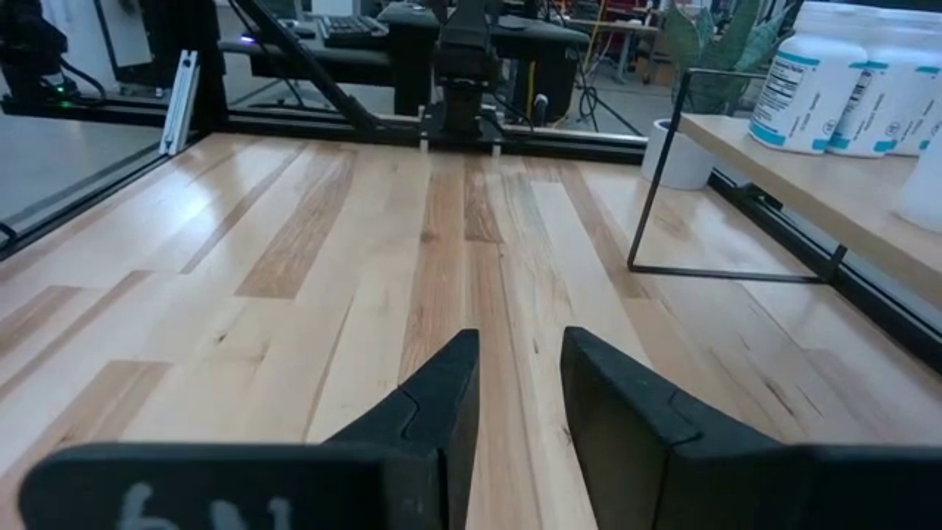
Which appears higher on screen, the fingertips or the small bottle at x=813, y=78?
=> the small bottle at x=813, y=78
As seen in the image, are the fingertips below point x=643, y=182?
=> yep
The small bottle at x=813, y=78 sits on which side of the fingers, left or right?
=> right
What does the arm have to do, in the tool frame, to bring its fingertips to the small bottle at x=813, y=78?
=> 19.1 cm right, 6.5 cm up and 21.0 cm forward
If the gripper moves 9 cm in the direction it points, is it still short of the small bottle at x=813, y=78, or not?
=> yep
